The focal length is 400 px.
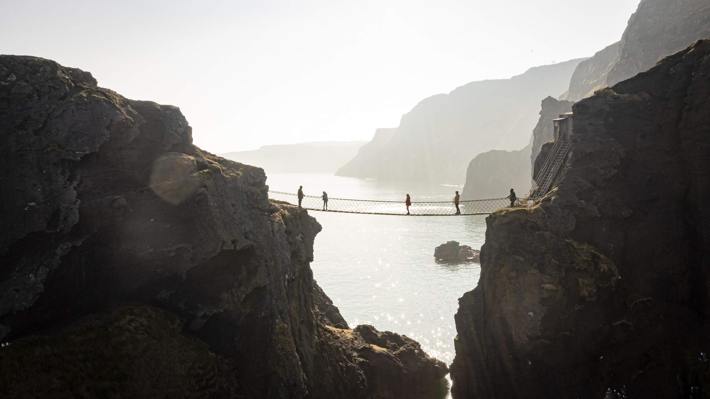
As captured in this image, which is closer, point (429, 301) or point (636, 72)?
point (429, 301)

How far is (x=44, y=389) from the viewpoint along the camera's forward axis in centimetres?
1017

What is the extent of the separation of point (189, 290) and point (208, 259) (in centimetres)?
125

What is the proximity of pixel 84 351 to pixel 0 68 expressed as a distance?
9.10 meters

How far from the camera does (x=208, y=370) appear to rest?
1389 cm

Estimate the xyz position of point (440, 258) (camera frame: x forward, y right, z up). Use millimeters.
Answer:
(49750, 10493, -7220)

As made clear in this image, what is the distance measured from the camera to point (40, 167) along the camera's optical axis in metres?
12.5

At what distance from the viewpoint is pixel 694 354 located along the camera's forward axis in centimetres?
1623

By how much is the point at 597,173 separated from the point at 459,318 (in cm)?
954

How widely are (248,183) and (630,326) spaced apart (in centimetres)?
1722

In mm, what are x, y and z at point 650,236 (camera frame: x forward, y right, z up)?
(17719, 12945, -1625)

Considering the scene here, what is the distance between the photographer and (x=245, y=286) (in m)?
15.8

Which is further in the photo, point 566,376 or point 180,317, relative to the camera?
point 566,376

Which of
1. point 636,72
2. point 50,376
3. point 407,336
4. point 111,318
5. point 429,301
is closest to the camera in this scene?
point 50,376

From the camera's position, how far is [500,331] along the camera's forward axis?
18625mm

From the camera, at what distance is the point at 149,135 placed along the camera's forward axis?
51.6 feet

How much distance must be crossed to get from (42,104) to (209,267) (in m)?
7.60

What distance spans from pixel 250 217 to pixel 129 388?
710cm

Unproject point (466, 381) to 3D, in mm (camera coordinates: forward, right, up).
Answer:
(20844, 5733, -9384)

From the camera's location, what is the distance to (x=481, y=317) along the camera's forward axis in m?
19.8

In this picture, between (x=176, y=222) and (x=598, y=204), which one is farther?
(x=598, y=204)

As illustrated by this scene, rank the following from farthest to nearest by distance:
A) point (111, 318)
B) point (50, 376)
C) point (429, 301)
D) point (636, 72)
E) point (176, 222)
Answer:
point (636, 72) → point (429, 301) → point (176, 222) → point (111, 318) → point (50, 376)

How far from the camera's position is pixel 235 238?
15555mm
